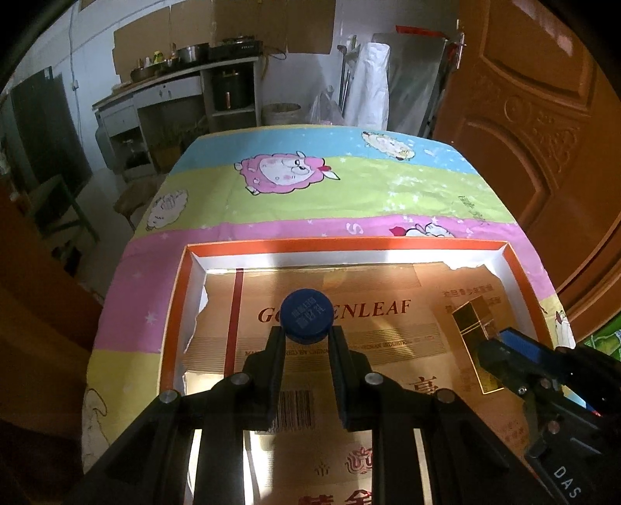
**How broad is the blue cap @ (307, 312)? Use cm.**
about 2.8 cm

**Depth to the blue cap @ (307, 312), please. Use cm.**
about 12.2 cm

